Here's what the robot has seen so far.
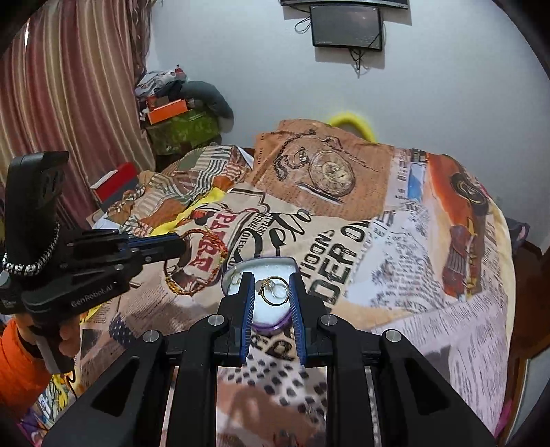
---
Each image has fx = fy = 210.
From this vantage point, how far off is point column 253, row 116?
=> 1.450 m
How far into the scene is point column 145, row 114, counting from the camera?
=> 1.262 m
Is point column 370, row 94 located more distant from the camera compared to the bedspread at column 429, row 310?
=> yes
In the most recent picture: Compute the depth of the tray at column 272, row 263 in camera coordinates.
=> 0.281 m
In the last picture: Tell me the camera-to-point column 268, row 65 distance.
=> 1.118 m
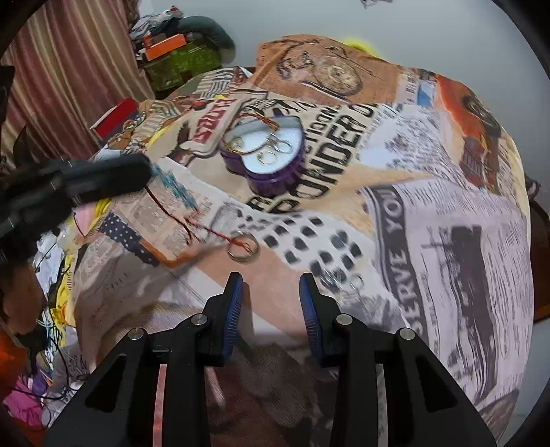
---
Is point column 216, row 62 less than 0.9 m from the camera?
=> no
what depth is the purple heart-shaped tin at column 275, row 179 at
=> 0.201 m
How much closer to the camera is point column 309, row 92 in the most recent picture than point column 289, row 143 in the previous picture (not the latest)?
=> 0.137 m
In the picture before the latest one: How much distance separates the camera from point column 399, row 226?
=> 0.327 m
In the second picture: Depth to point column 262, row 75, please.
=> 0.424 m
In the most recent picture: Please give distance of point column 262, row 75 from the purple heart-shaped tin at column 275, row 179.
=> 0.394 m
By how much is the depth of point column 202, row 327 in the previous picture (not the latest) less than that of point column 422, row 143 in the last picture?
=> 0.136 m
